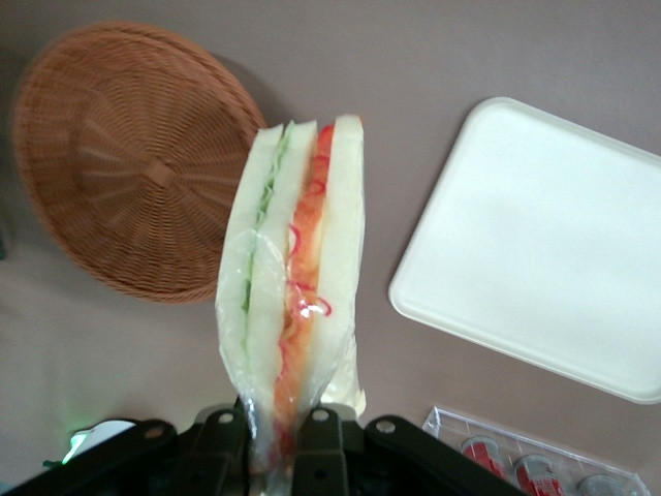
In camera coordinates, the point at (275, 116) has a depth of 43 cm.
In this image, the depth of the point at (183, 187) is roughly 46 cm.
The point at (36, 481) appears at a camera distance of 9 cm.
The picture puts the point at (612, 224) at a depth of 43 cm.
The point at (36, 234) has a depth from the camera of 53 cm.
